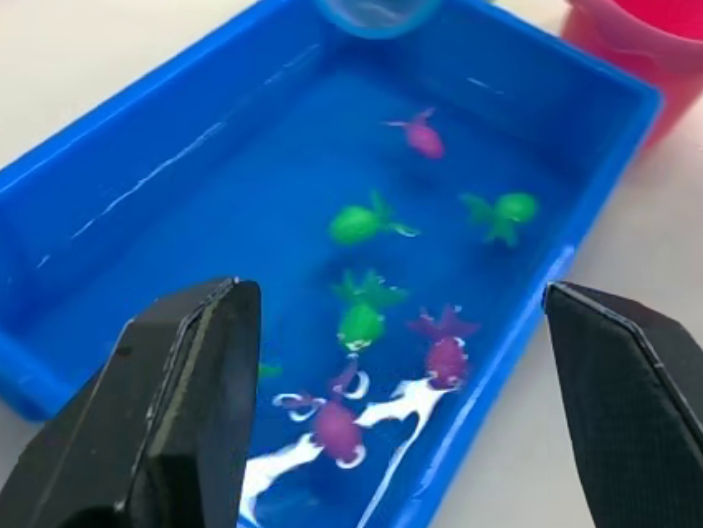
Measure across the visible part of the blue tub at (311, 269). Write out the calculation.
Physical size ≈ 18.0 cm
Endpoints: (62, 131), (504, 377)
Size in the image = √((504 - 62)² + (377 - 131)²) = 506 px
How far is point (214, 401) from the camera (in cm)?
6.6
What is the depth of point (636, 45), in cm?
35.1
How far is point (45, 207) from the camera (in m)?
0.24
